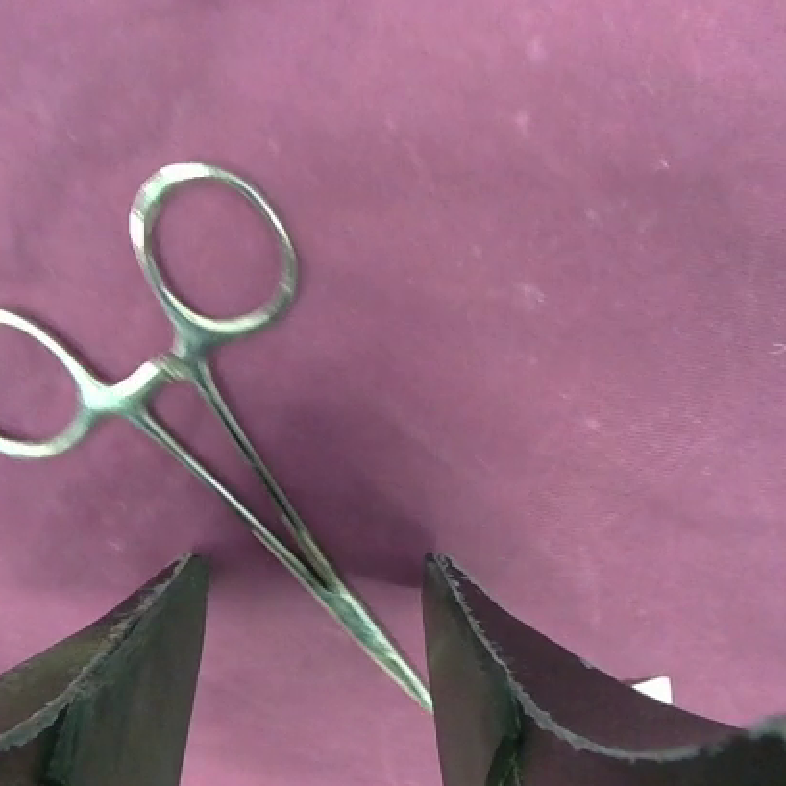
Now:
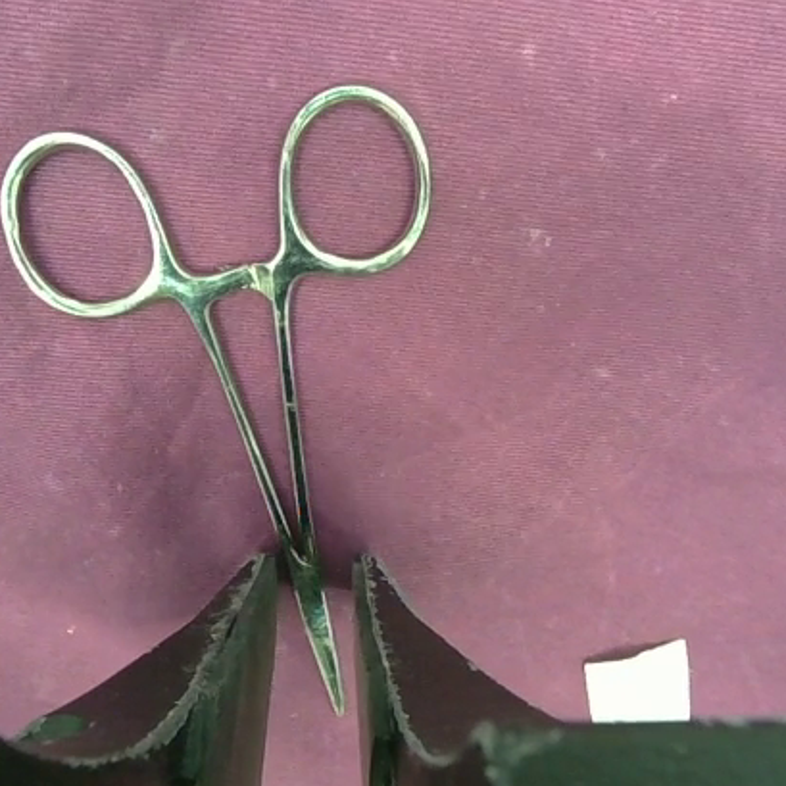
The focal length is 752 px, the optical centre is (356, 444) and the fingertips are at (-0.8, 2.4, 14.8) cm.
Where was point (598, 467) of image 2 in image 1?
[583, 510]
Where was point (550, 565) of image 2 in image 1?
[537, 599]
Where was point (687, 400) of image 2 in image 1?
[670, 451]
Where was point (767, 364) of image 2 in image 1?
[749, 418]
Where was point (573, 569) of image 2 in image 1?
[559, 605]
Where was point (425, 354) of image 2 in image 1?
[419, 401]
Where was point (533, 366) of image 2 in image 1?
[524, 415]
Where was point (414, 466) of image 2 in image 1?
[407, 502]
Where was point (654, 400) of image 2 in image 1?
[639, 450]
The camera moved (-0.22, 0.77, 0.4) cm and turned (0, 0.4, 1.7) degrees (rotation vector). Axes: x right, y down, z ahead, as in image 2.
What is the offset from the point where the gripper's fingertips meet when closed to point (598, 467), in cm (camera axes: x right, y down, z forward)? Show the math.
In image 1: (583, 510)
Lens distortion: small
Corrected for the turn = (583, 510) rotated by (0, -0.4, -1.7) degrees = (579, 503)
Shift in y = 503 − 467 = 36 px
Pixels from centre = 503 − 444 = 59 px
Depth = (focal length × move down − pixels from centre × move ahead) / shift = (752 × 0.77 − 59 × 0.4) / 36 = (579.04 − 23.6) / 36 = 555.44 / 36 = 15.4 cm
Right of the camera = (x − centre x) × depth / focal length = (598 − 356) × 15.4 / 752 = 5.0 cm
Down from the camera = (y − centre y) × depth / focal length = (467 − 444) × 15.4 / 752 = 0.5 cm
Offset = (right, down, depth) − fingertips = (5.0, 0.5, 15.4) − (-0.8, 2.4, 14.8) = (5.8, -1.9, 0.6) cm
Would closing now pinch that exact spot? no
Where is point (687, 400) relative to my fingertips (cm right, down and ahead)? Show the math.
In image 1: (670, 451)
Lens distortion: small
Corrected for the turn = (670, 451) rotated by (0, -0.4, -1.7) degrees = (664, 442)
Shift in y = 442 − 400 = 42 px
Pixels from centre = 442 − 444 = -2 px
Depth = (focal length × move down − pixels from centre × move ahead) / shift = (752 × 0.77 − (-2) × 0.4) / 42 = (579.04 − (-0.8)) / 42 = 579.84 / 42 = 13.8 cm
Right of the camera = (x − centre x) × depth / focal length = (687 − 356) × 13.8 / 752 = 6.1 cm
Down from the camera = (y − centre y) × depth / focal length = (400 − 444) × 13.8 / 752 = -0.8 cm
Offset = (right, down, depth) − fingertips = (6.1, -0.8, 13.8) − (-0.8, 2.4, 14.8) = (6.9, -3.2, -1.0) cm
Would closing now pinch that exact spot? no
